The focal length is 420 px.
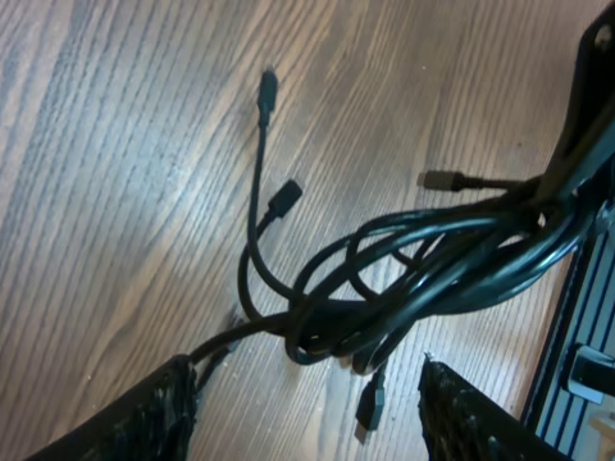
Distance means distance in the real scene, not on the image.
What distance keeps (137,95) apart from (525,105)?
13.31 inches

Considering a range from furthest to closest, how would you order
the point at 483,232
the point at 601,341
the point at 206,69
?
1. the point at 601,341
2. the point at 206,69
3. the point at 483,232

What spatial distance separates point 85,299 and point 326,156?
19.5 cm

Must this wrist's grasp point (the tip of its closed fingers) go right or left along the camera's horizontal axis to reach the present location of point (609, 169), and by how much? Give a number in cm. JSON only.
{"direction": "right", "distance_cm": 8.3}

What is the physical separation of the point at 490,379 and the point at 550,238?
0.306 meters

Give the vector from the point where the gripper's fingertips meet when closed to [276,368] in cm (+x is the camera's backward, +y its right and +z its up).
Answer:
(-21.6, -2.4, -6.9)

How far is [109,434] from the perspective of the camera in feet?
0.196

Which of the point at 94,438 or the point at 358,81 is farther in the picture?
the point at 358,81

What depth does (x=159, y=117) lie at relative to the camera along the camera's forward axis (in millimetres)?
284

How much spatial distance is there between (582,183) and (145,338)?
10.42 inches

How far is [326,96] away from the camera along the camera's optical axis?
1.059 ft

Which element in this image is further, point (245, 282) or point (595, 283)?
point (595, 283)

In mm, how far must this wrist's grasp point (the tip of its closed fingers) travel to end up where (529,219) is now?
79

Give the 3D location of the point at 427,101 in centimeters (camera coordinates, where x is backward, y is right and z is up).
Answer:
(-35.2, 10.2, 11.0)

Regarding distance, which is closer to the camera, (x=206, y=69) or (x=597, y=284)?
(x=206, y=69)

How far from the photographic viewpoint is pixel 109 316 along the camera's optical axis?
275 millimetres

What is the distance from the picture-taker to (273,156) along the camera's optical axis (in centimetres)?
31.0

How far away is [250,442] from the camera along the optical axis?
30.5 centimetres

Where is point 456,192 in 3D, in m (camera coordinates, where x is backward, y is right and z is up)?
(-0.362, 0.131, 0.033)

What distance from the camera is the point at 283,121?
12.28 inches

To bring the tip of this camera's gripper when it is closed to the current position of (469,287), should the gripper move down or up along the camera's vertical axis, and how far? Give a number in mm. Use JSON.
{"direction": "up", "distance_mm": 18}

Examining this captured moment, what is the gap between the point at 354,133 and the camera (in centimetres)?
33.1

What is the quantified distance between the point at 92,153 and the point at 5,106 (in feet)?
0.178

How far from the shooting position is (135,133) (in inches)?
11.00

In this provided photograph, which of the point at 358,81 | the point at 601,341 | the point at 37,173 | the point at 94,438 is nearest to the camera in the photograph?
the point at 94,438

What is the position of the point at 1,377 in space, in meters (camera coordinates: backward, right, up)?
(-0.256, -0.187, -0.090)

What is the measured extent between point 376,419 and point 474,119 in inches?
10.68
